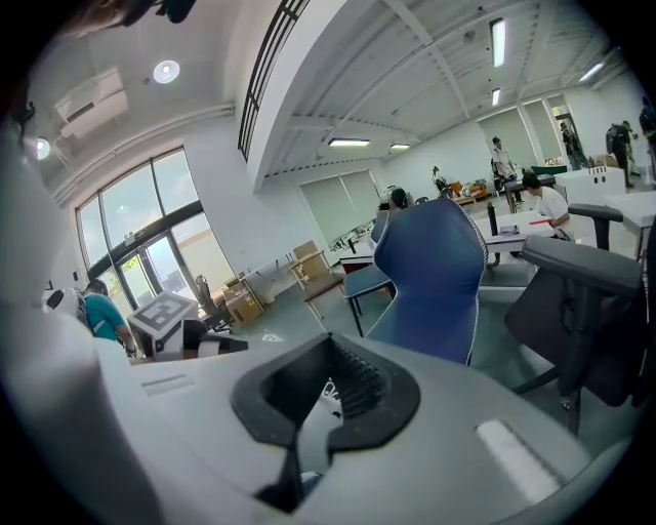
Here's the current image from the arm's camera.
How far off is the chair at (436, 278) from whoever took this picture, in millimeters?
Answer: 535 mm
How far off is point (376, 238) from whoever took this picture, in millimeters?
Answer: 1136 mm
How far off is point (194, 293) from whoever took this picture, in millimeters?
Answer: 2654 mm
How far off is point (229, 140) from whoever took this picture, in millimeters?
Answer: 2797 mm
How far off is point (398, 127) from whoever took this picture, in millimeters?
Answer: 3164 mm
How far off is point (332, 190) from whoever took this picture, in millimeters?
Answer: 4412 mm
